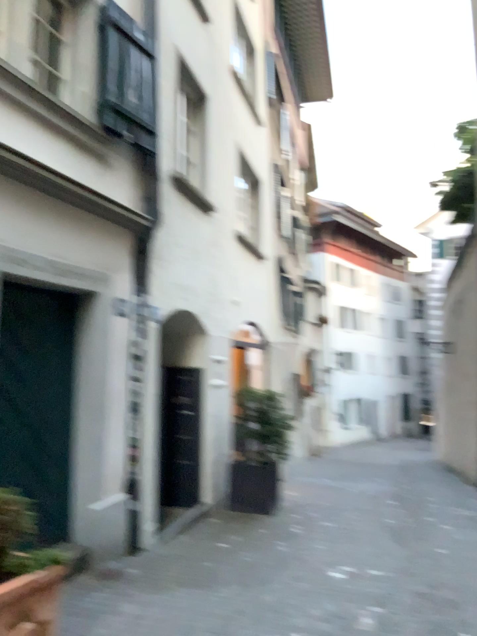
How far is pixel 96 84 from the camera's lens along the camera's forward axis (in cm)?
437

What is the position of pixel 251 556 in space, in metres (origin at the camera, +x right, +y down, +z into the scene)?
(0.11, 2.07, 4.51)

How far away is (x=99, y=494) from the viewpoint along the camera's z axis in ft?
14.3

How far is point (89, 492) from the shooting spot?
428 cm

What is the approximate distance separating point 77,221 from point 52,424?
154 cm

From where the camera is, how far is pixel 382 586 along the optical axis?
395 cm

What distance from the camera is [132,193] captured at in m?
4.66

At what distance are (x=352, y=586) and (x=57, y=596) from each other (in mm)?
2269

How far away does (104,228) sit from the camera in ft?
14.4

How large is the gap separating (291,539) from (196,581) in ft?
4.11

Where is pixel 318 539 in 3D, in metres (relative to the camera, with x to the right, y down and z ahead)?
(0.75, 2.11, 4.94)

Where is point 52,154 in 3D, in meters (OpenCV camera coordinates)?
(-1.30, -1.11, 3.76)

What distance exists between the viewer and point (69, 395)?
13.9 feet

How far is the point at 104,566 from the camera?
417 cm

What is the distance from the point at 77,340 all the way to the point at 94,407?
559mm

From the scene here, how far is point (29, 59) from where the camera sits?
376 centimetres

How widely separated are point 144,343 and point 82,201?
4.61 feet

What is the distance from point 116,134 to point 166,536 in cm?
361
